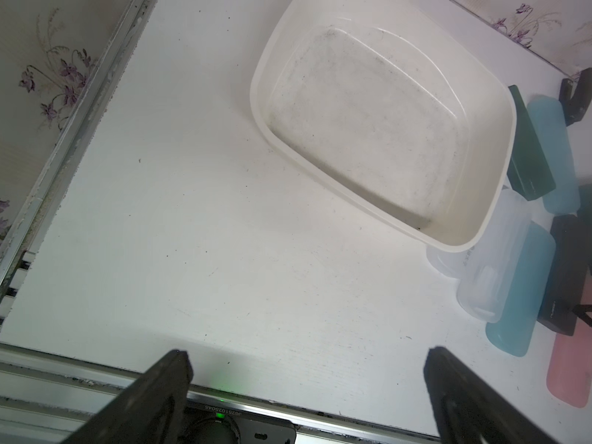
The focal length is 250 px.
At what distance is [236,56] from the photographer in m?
0.361

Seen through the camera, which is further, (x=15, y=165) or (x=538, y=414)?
(x=538, y=414)

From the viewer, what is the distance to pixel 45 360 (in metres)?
0.287

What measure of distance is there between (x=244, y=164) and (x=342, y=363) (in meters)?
0.293

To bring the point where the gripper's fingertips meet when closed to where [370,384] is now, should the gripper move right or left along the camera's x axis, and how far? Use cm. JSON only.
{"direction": "right", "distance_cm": 10.2}

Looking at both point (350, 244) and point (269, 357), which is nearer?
point (269, 357)

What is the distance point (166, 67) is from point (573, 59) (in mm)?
786

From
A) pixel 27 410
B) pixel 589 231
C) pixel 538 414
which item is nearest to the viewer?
pixel 27 410

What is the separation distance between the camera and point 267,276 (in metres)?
0.340

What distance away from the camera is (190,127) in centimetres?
33.9

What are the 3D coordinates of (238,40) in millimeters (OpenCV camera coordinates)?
(-83, -248, 364)

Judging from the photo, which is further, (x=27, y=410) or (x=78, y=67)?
(x=78, y=67)

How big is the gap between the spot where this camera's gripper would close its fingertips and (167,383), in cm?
4.9

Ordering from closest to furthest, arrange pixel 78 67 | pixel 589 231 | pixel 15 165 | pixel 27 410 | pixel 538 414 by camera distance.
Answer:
pixel 27 410, pixel 15 165, pixel 78 67, pixel 538 414, pixel 589 231

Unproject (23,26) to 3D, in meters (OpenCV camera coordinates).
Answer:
(-0.284, -0.192, 0.273)

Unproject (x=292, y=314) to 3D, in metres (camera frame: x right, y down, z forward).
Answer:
(-0.005, 0.118, 0.341)

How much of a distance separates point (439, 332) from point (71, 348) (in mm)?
483

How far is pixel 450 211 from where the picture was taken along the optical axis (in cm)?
39.7

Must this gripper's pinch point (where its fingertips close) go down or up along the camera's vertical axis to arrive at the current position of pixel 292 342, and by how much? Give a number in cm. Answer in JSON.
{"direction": "down", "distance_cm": 10.2}

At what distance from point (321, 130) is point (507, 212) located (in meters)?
0.365

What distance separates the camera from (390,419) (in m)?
0.353

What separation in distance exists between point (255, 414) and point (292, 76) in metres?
0.440

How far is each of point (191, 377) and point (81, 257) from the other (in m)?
0.286

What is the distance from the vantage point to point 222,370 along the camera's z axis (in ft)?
1.045

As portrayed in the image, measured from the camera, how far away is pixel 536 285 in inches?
16.62

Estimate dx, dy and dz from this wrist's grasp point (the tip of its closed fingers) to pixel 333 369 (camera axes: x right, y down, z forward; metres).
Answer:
(0.048, 0.142, 0.249)

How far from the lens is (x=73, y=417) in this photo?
287 millimetres
